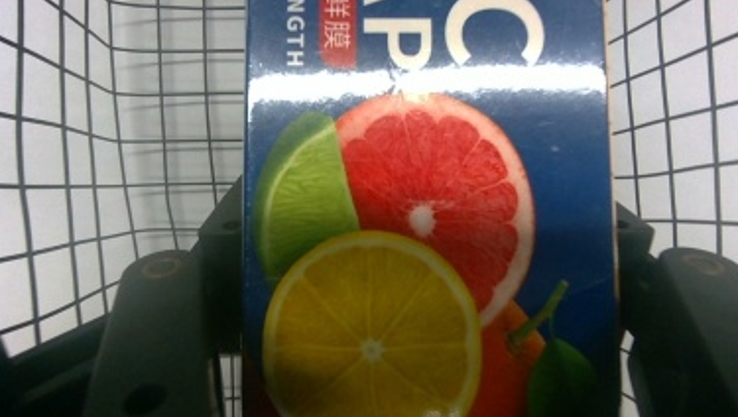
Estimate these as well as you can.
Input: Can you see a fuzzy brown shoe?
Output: no
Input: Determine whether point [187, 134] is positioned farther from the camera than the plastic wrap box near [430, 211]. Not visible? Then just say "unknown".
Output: yes
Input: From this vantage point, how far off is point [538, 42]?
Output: about 5.9cm
